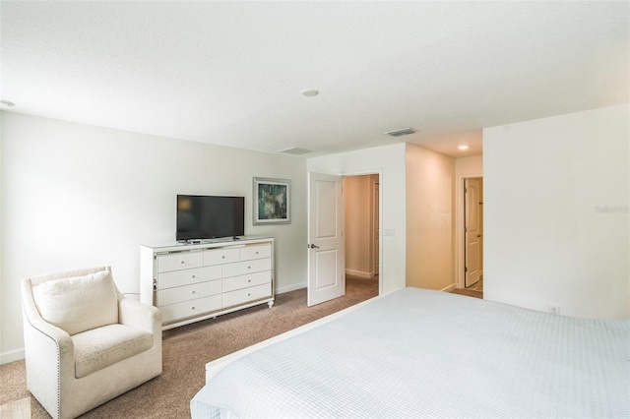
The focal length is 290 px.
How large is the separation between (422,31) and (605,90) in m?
1.94

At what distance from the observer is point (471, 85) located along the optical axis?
2.19 metres

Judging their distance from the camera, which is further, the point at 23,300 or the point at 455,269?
the point at 455,269

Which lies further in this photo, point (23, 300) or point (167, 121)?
point (167, 121)

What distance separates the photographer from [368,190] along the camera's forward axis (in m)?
6.13

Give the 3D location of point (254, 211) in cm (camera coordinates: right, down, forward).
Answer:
(-97, 4, 463)

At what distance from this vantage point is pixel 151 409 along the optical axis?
6.74ft

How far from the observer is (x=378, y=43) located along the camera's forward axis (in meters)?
1.63

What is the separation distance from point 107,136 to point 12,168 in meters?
0.88

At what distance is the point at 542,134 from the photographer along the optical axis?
305 cm

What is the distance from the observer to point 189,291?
11.2ft

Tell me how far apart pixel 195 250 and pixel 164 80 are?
6.57 feet

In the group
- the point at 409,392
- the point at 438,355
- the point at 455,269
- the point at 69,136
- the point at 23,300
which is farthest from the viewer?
the point at 455,269

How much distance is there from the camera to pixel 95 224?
126 inches

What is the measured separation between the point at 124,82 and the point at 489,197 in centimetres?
375

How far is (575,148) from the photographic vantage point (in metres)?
2.87

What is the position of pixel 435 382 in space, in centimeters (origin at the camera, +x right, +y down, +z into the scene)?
(53, 75, 126)

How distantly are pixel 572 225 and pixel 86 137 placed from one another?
5.15 meters

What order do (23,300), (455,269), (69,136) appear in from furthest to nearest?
(455,269)
(69,136)
(23,300)

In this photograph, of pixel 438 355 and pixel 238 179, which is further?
pixel 238 179

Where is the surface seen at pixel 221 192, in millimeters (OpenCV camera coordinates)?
(-1373, -254, 4277)

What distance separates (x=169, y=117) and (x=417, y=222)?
3477 mm

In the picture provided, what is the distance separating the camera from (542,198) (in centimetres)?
305
